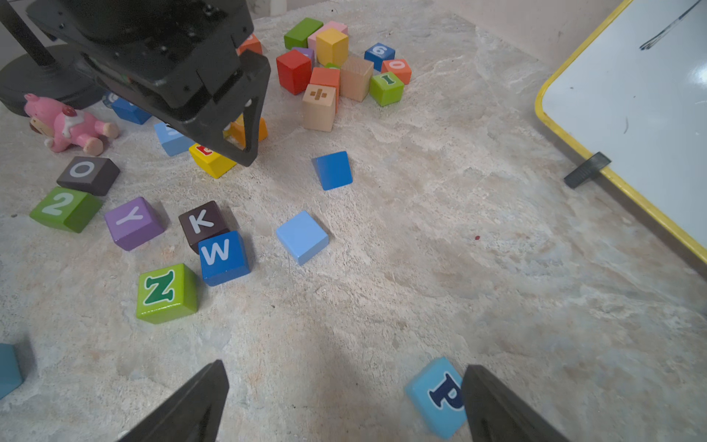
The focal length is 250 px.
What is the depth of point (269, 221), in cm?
22.2
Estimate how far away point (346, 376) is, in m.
0.165
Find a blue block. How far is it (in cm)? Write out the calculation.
Pixel: (303, 237)
Edges: (289, 220), (316, 253)
Size in pixels = sqrt((316 - 289)^2 + (253 - 220)^2) = 43 px
Actual size ≈ 3.4 cm
Depth = focal length * actual size / size in pixels = 250 * 3.4 / 43 = 19.8 cm
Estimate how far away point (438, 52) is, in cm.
37.4
